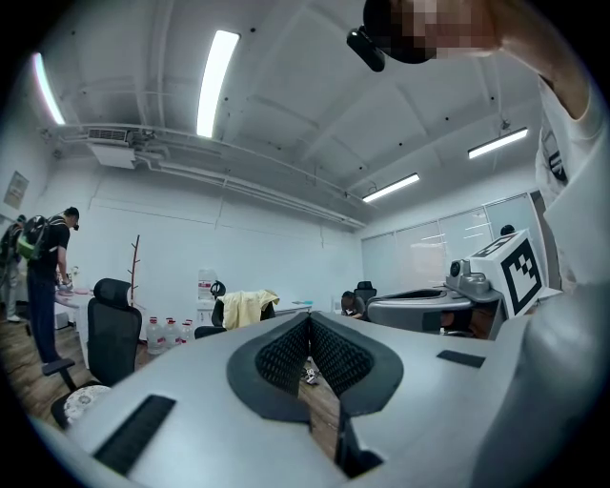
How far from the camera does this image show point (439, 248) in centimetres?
237.1

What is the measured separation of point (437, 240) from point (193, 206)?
15.731 ft

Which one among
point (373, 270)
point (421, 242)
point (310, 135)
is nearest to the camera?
point (310, 135)

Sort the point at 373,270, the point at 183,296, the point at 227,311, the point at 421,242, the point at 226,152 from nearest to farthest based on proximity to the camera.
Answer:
the point at 227,311 → the point at 183,296 → the point at 226,152 → the point at 421,242 → the point at 373,270

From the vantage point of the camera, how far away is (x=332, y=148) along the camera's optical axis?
2561mm

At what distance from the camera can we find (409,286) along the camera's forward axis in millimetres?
2795

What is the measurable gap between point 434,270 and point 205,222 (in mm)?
4525

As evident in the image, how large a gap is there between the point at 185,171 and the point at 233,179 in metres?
0.797

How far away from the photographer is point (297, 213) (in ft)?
11.056

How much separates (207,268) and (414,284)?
4109mm

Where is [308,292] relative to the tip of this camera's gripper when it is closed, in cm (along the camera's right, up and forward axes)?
(5.7, -102.9, 293.2)

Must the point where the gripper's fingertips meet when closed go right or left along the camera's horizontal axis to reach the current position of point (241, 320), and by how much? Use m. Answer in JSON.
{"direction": "left", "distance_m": 0.274}

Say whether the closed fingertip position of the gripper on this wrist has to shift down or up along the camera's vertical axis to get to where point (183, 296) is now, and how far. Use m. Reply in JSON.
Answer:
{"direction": "down", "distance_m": 0.777}

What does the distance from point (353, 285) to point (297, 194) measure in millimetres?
2825

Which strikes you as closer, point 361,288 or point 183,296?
point 183,296

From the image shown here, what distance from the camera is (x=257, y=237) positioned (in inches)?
105.48

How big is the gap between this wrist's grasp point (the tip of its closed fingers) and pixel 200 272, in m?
2.412

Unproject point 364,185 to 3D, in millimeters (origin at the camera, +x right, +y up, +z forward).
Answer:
(1540, 1493, 3448)

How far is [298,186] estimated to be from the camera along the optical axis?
3.329 metres

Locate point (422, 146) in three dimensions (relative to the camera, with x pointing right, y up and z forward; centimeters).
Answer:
(216.0, 177.8, 191.1)

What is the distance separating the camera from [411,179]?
2005mm

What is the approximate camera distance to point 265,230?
280.1 cm

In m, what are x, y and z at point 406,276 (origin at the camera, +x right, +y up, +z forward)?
(2.342, -0.796, 2.891)

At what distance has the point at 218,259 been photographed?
2.187 meters

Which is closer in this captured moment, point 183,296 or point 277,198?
point 183,296

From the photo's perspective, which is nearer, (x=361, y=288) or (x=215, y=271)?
(x=215, y=271)

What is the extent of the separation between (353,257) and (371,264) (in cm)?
58.4
